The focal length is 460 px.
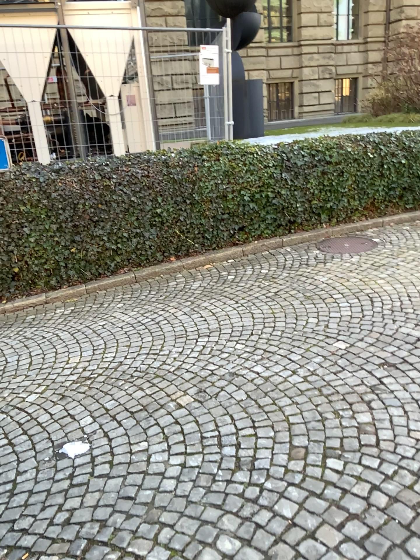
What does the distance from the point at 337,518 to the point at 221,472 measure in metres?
0.62

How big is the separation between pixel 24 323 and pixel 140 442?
2.74 metres

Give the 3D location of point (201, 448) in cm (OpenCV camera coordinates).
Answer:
(-4, 99, 261)

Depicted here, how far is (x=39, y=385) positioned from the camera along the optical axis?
3.64 metres

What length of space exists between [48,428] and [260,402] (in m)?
1.40

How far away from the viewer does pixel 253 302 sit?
4.69 m

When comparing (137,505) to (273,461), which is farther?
(273,461)

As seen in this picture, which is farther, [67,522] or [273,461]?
[273,461]

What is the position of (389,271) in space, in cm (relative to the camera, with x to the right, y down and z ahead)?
(194, -3, 498)

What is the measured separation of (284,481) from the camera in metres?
2.27

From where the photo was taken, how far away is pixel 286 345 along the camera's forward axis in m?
3.74

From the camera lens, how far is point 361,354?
345cm

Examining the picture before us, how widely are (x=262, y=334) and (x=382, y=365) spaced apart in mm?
1063

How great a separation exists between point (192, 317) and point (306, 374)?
5.05 feet

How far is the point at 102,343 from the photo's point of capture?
13.9ft

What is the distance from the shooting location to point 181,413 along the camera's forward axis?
2998 mm

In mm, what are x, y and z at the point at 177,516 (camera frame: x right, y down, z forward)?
(-148, 1126, 2145)

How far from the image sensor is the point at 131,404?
125 inches

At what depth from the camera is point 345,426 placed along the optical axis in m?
2.64

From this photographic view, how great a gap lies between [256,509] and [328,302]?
2684 mm
